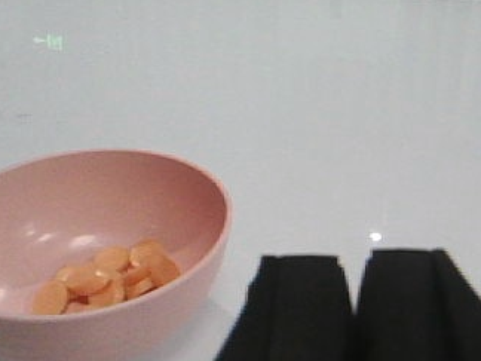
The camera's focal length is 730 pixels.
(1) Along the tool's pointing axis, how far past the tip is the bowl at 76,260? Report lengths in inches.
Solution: 9.1 in
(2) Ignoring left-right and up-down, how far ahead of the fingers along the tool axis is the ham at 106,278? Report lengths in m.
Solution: 0.211 m
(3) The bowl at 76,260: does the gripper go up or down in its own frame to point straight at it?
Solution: down
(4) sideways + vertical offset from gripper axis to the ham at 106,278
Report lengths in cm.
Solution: left: 11.8 cm, then down: 13.5 cm
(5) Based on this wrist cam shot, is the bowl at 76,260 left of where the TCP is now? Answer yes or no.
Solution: yes
